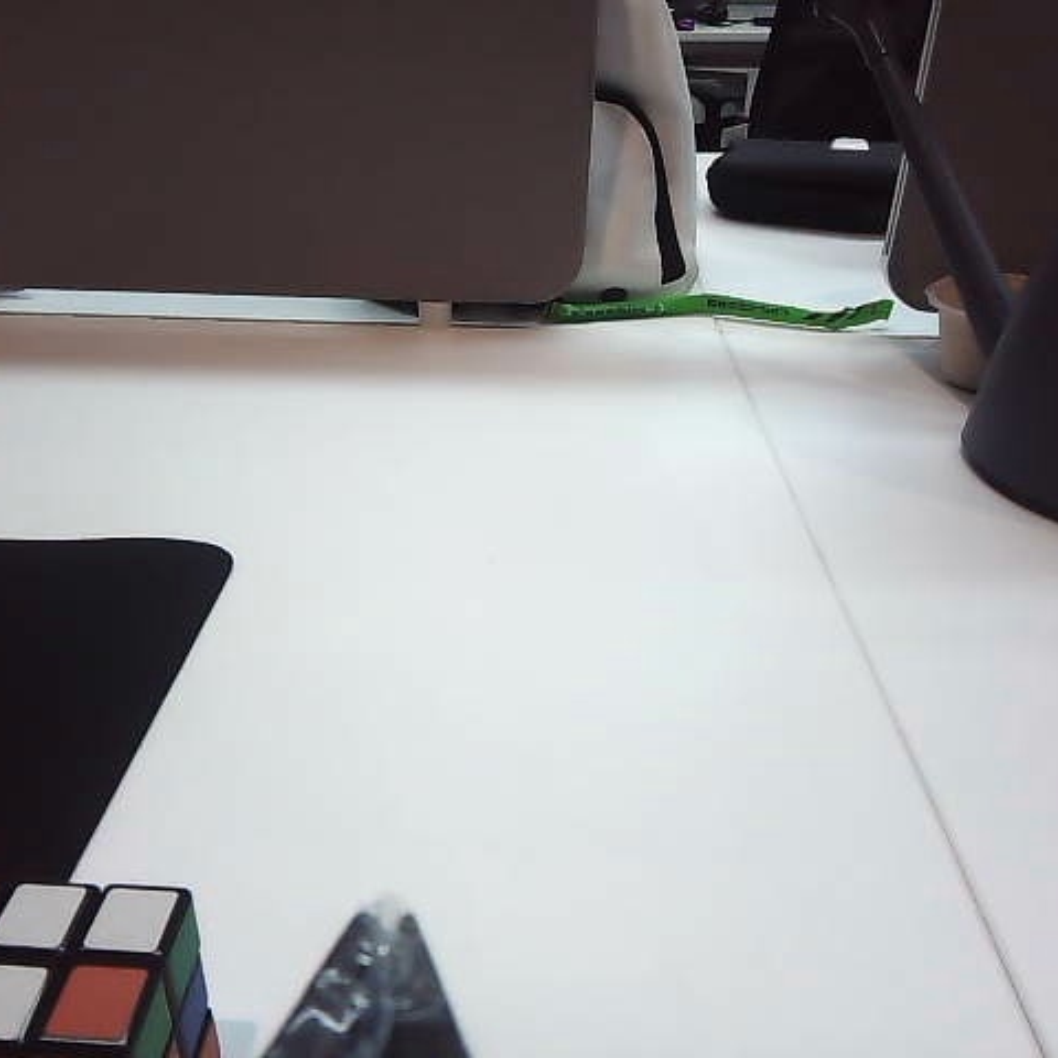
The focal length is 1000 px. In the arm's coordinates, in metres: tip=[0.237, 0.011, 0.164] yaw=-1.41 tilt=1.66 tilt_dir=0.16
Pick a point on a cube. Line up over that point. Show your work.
Cube: pixel (34, 988)
Spot straight below the gripper: below the picture
Error right in the picture: about -0.076 m
Error up in the picture: about 0.060 m
Picture right, in the arm's axes = (cos(yaw), sin(yaw)) = (cos(-1.41), sin(-1.41)) = (0.160, -0.987)
Picture up, in the arm's axes = (-sin(yaw), cos(yaw)) = (0.987, 0.160)
Move = error right * picture right + error up * picture up = -0.076 * (0.160, -0.987) + 0.060 * (0.987, 0.160) = (0.047, 0.085) m
Target = tip + move = (0.237, 0.011) + (0.047, 0.085) = (0.284, 0.096) m
Length of the move = sqrt(0.047^2 + 0.085^2) = 0.097 m
Lined up to begin with (within 0.02 m)? 0.097 >= 0.02, so no
